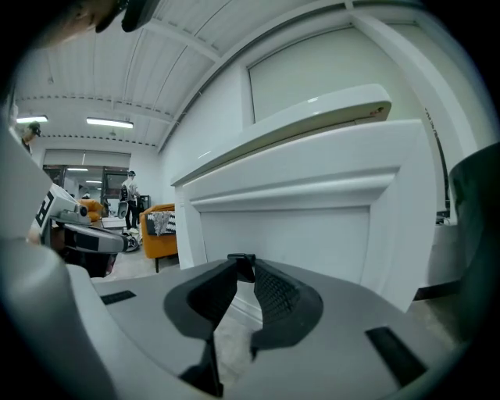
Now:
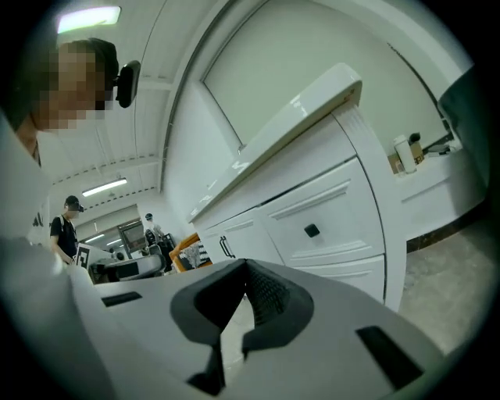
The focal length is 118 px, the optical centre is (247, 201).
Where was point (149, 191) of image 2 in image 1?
[148, 147]
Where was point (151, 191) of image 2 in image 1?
[150, 148]
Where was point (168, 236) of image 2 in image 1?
[146, 197]
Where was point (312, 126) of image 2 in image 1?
[330, 127]
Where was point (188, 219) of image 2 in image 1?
[171, 182]
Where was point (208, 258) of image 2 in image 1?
[174, 231]
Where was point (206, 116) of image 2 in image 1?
[236, 99]
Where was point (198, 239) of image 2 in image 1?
[173, 209]
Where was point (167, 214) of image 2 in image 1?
[155, 175]
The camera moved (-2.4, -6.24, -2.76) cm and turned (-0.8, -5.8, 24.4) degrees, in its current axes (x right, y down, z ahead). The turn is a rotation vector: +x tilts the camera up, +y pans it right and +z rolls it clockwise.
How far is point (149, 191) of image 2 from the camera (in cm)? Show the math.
In image 1: (148, 147)
Lens distortion: too large to triangulate
Estimated depth ≈ 360.5 cm
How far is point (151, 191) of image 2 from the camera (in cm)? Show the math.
In image 1: (150, 148)
Lens distortion: too large to triangulate
Estimated depth ≈ 364.0 cm
